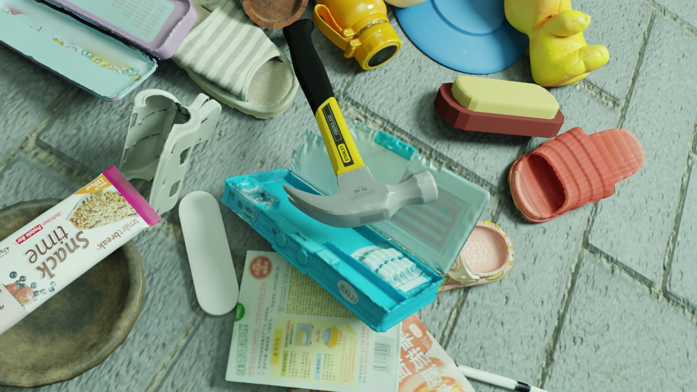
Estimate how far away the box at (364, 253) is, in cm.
49.9
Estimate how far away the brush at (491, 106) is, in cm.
65.8
